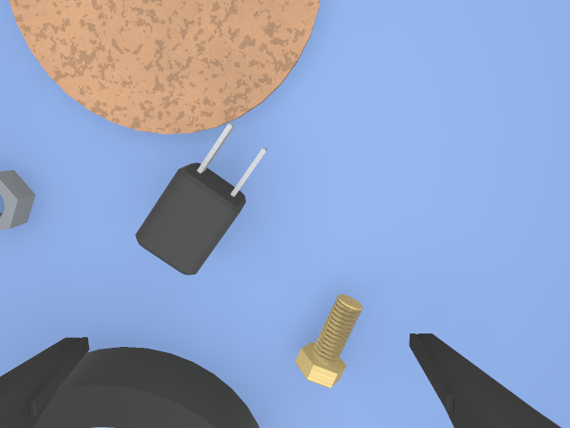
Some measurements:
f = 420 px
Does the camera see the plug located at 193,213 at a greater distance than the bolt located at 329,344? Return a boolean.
false
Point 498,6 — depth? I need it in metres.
0.133
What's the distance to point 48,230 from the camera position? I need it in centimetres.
15.1
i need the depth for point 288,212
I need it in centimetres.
14.8
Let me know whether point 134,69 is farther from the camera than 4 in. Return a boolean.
true
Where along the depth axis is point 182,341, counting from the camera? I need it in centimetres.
16.0
